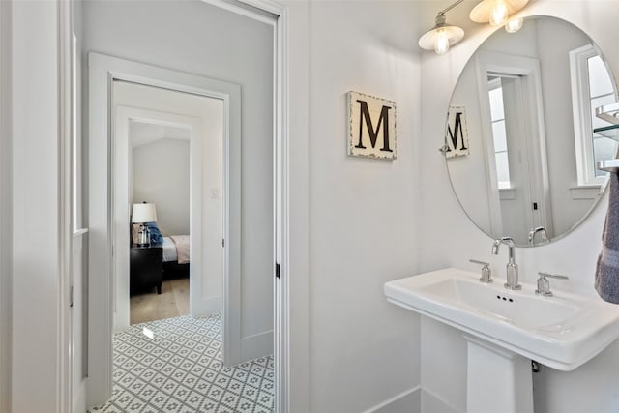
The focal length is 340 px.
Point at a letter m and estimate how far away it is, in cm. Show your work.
Pixel: (371, 128)
Edges: (366, 102), (381, 150)
Size in the image = sqrt((381 - 366)**2 + (150 - 102)**2) = 50 px
Physical size ~ 20.2 cm
Depth = focal length * physical size / size in the image = 340 * 20.2 / 50 = 137.4 cm
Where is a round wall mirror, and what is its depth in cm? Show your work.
Pixel: (530, 131)
Edges: (516, 245), (547, 16)
Size in the image = sqrt((547 - 516)**2 + (245 - 16)**2) = 231 px
Physical size ~ 78.5 cm
Depth = focal length * physical size / size in the image = 340 * 78.5 / 231 = 115.5 cm
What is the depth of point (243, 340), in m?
1.934
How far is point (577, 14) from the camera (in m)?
1.058
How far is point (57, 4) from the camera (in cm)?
83.5
